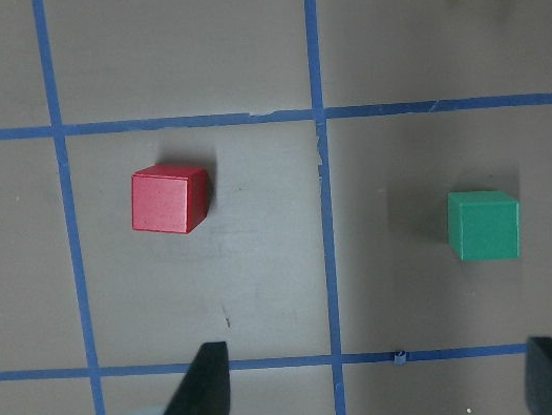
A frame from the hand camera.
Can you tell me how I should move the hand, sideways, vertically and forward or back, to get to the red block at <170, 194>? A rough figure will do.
left 15 centimetres, up 1 centimetre and forward 24 centimetres

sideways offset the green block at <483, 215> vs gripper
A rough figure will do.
right 11 centimetres

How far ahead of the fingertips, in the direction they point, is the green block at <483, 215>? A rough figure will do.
25 centimetres

